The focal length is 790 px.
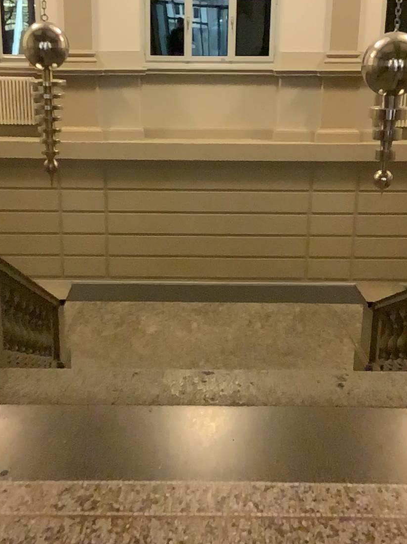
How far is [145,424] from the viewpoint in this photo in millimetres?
2838

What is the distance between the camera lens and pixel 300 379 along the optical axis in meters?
3.28

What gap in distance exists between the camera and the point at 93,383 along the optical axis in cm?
319

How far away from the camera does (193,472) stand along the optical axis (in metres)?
2.60

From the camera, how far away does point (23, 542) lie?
218cm

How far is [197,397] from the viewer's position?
9.94ft

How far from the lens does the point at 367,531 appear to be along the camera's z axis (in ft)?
7.46

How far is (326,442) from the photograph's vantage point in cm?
277

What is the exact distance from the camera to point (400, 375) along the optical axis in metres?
3.32
